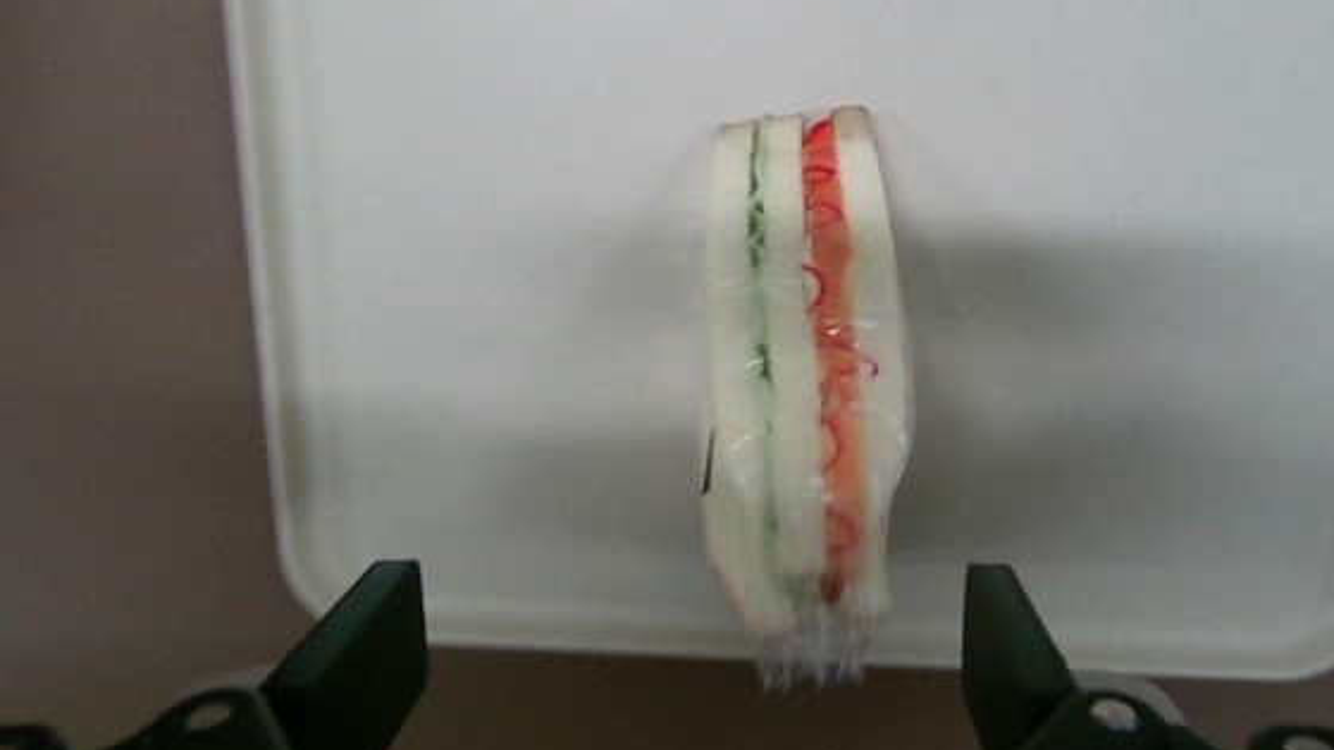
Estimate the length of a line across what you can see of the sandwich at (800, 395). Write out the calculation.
Physical size ~ 5.4 cm
Edge pixels: (705, 395), (912, 395)
Size in pixels = 912 - 705 = 207 px
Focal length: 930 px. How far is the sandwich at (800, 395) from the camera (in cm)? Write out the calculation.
Distance from the camera = focal length * physical size / size in pixels = 930 * 5.4 / 207 = 24.3 cm
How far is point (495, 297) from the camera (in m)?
0.303
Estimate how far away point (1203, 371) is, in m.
0.307
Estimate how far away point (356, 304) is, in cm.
30.4
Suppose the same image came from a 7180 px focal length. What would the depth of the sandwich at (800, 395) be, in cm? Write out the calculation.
Distance from the camera = focal length * physical size / size in pixels = 7180 * 5.4 / 207 = 187.3 cm
